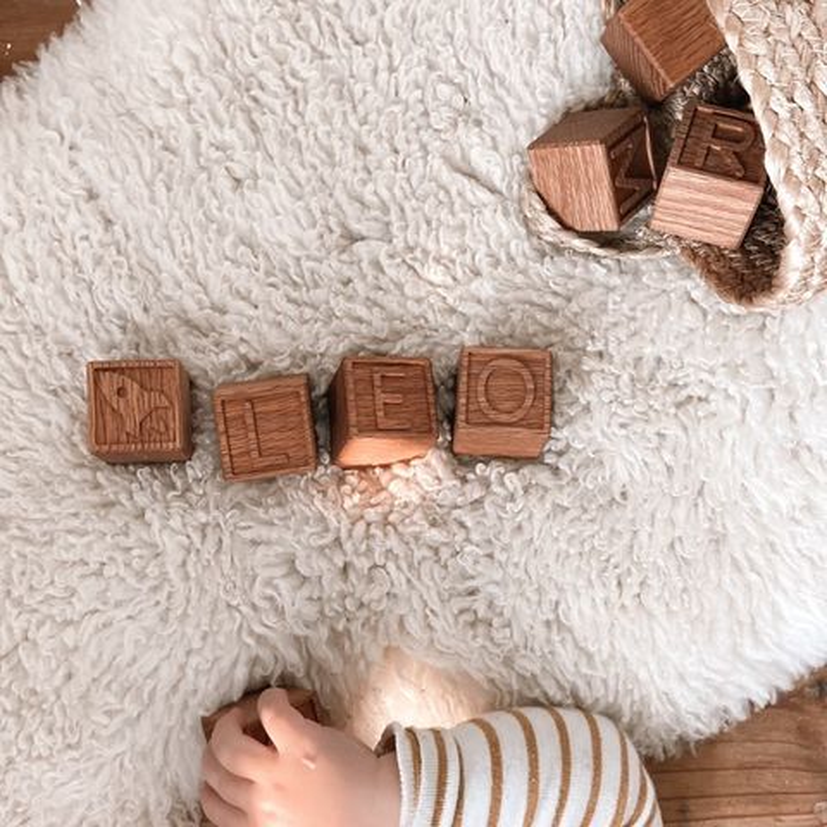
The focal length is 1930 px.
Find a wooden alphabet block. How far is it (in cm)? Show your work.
Pixel: (712, 178)
Edge pixels: (698, 240), (727, 109)
Size in the image = sqrt((727 - 698)^2 + (240 - 109)^2) = 134 px
Actual size ≈ 5.9 cm
Distance = focal length * actual size / size in the image = 1930 * 5.9 / 134 = 85.0 cm
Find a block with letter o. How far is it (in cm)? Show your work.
Pixel: (503, 404)
Edge pixels: (491, 455), (514, 350)
Size in the image = sqrt((514 - 491)^2 + (455 - 350)^2) = 107 px
Actual size ≈ 4.9 cm
Distance = focal length * actual size / size in the image = 1930 * 4.9 / 107 = 88.4 cm
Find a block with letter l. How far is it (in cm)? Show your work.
Pixel: (266, 428)
Edge pixels: (245, 479), (286, 376)
Size in the image = sqrt((286 - 245)^2 + (479 - 376)^2) = 111 px
Actual size ≈ 5.0 cm
Distance = focal length * actual size / size in the image = 1930 * 5.0 / 111 = 86.9 cm
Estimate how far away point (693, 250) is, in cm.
88.3
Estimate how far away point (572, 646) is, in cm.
90.6
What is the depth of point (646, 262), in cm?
90.6
